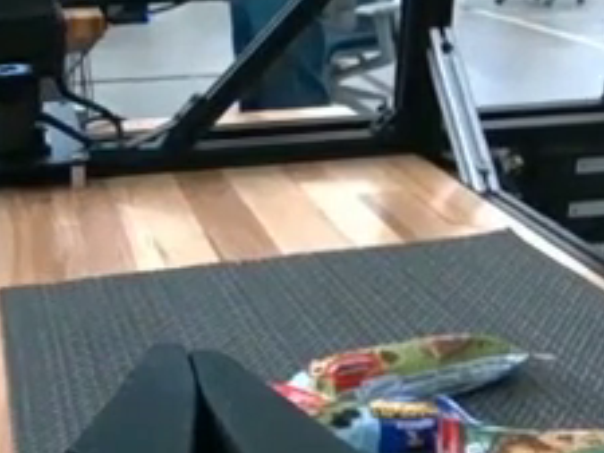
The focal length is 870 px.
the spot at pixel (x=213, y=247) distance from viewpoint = 618 millimeters
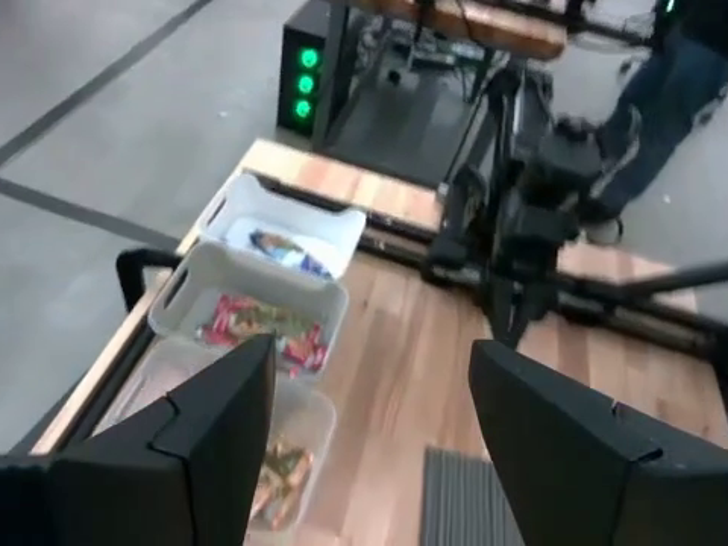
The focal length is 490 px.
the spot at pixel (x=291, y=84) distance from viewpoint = 2092 millimeters
